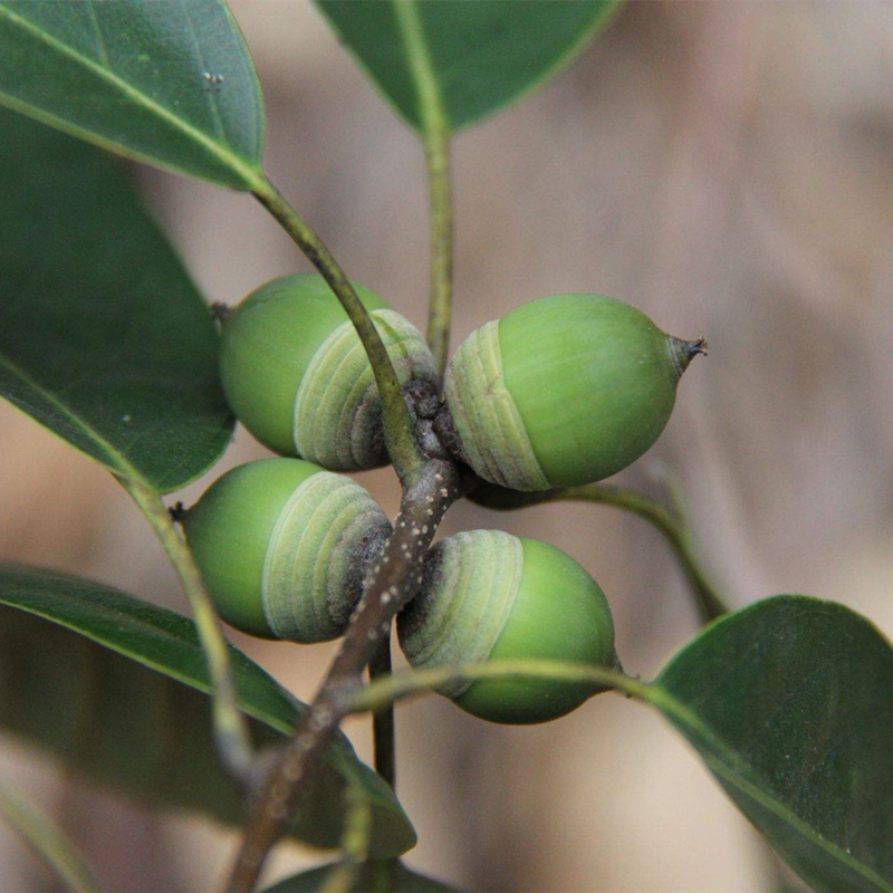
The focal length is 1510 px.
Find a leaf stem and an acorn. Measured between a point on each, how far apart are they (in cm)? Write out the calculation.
Leaf stem: pixel (362, 324), depth: about 12.5 cm
Acorn: pixel (560, 391), depth: about 12.5 cm
Difference across the image: about 1.7 cm
Depth difference = 12.5 - 12.5 = 0.0 cm
Distance = sqrt(difference across the image^2 + depth difference^2) = sqrt(1.7^2 + 0.0^2) = 1.7 cm
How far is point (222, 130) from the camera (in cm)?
13.1
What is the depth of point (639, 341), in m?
0.127
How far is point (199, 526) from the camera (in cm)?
13.5
